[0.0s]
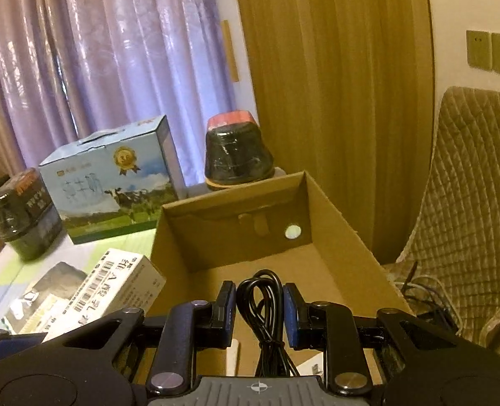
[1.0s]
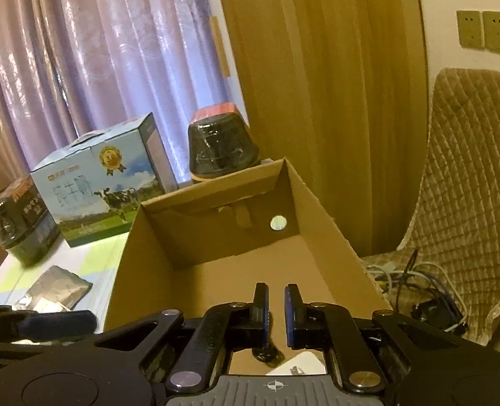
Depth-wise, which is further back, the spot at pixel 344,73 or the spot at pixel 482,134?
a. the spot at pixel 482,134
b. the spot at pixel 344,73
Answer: b
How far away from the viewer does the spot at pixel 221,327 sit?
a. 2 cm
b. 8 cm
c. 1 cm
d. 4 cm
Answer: b
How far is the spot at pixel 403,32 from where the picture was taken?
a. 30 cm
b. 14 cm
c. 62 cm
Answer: c
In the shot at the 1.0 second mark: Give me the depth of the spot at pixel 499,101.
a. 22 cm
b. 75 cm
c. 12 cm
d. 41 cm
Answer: d
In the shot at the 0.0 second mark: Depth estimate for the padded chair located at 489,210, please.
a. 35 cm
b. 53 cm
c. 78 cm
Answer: b
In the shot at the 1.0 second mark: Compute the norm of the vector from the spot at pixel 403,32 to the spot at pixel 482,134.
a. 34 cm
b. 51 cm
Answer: a
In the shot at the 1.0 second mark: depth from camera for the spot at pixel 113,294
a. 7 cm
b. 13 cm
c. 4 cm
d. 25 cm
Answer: d
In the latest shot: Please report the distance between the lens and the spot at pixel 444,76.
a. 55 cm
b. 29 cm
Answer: a
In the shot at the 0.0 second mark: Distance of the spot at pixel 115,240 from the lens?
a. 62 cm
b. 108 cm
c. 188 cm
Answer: a
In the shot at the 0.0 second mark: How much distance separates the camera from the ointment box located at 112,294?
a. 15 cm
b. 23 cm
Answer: a
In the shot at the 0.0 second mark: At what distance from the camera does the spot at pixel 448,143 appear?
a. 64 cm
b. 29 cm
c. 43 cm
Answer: a
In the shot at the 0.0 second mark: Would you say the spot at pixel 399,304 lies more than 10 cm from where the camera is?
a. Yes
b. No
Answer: a
